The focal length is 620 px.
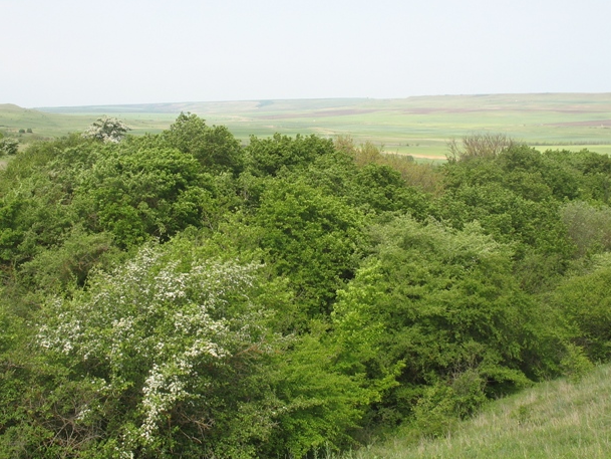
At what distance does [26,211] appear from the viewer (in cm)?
3115

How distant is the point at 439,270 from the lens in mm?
27622

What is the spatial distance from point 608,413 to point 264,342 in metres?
9.35

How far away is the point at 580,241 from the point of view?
139 ft

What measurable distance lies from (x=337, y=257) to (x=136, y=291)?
13.6 m

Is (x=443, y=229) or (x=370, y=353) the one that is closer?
(x=370, y=353)

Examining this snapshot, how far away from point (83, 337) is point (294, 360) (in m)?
6.57

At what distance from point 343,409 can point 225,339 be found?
5858 mm

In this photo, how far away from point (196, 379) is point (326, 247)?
14.7 metres

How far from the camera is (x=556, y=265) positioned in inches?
1474

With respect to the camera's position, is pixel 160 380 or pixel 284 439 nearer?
pixel 160 380

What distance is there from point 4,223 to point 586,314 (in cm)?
2786

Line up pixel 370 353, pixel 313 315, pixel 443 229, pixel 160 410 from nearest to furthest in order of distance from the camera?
pixel 160 410 < pixel 370 353 < pixel 313 315 < pixel 443 229

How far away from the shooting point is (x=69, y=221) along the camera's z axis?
30.3m

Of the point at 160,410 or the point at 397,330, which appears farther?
the point at 397,330

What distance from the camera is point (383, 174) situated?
4117 centimetres

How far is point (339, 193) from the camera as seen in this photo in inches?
1444

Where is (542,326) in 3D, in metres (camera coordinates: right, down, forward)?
(10.26, 4.21, 27.28)

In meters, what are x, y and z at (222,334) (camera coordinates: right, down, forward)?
(-2.03, 2.56, 15.27)

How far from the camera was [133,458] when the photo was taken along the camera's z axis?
590 inches

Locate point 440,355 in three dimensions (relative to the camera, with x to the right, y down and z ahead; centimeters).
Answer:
(538, 498, 2500)

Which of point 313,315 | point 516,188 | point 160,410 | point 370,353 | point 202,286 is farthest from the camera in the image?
point 516,188

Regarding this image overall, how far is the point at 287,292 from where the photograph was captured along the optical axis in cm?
2252
